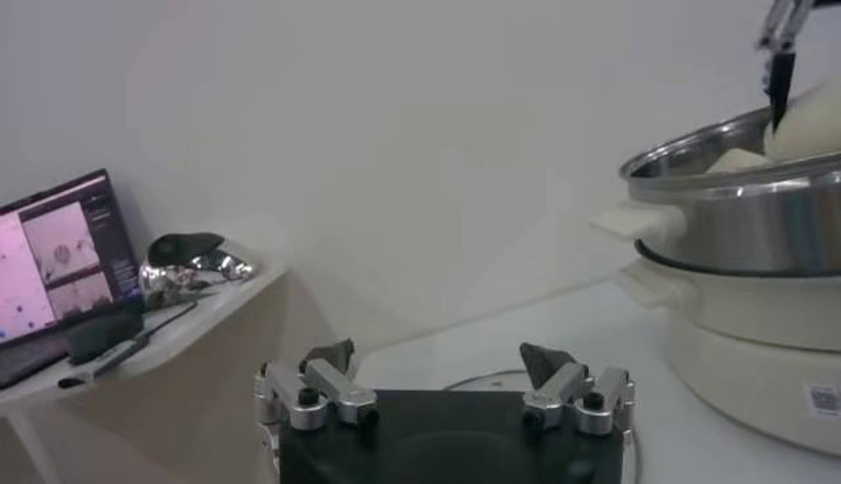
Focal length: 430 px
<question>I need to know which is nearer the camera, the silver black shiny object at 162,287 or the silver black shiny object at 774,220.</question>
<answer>silver black shiny object at 774,220</answer>
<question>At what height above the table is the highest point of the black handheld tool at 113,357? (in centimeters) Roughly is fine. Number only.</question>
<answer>22</answer>
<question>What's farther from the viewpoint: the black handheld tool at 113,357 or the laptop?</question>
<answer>laptop</answer>
